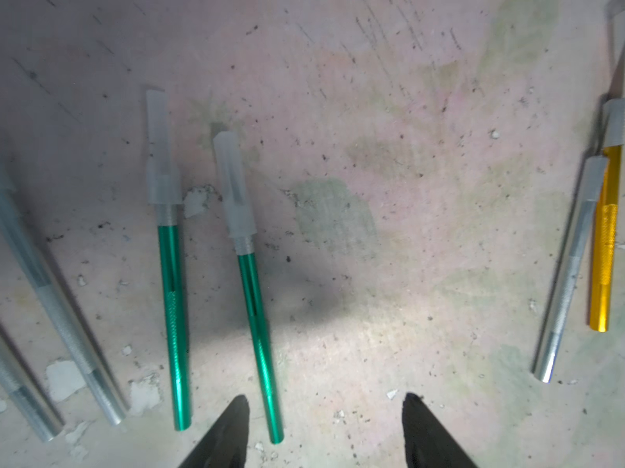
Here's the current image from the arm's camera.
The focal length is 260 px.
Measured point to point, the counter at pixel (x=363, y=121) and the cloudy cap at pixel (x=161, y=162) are 8 cm apart.
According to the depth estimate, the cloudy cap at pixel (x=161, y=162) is 11 cm from the camera.
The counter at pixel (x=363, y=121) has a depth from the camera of 12 cm.
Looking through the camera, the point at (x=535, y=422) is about 14 cm away.
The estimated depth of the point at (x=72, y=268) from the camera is 11 cm.
